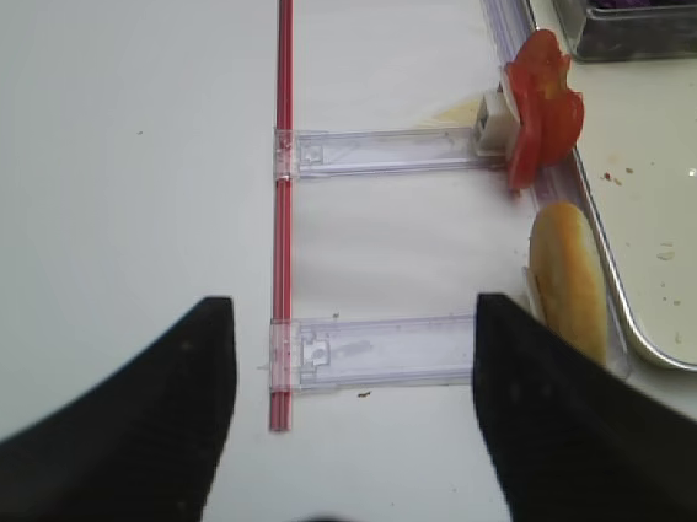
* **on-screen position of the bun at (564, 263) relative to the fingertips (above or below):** above
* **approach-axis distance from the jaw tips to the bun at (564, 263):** 13.1 cm
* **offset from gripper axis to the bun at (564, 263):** right: 9.3 cm, down: 5.1 cm
